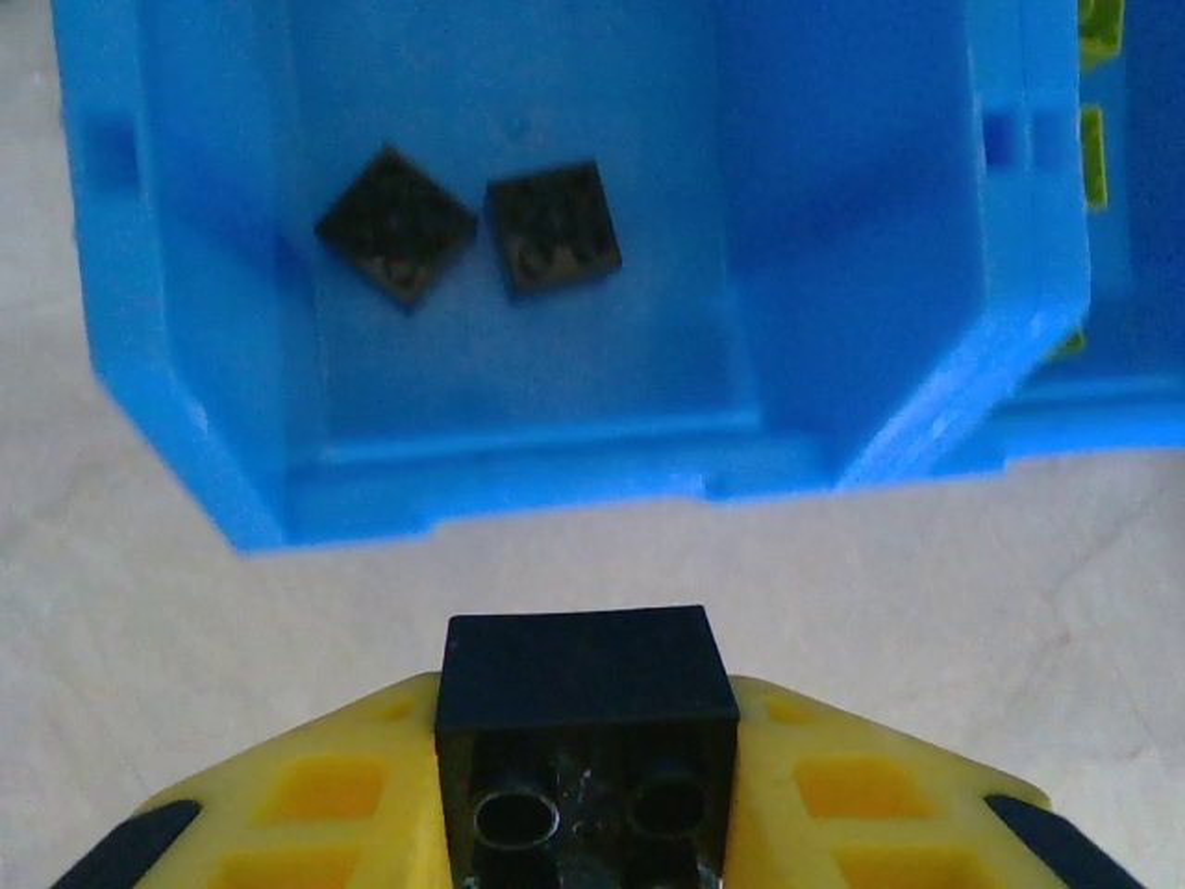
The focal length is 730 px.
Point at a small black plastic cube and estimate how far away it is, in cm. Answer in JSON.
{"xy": [397, 223], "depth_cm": 19.3}
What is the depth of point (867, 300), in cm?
15.8
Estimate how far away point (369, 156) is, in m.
0.211
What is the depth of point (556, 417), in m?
0.222
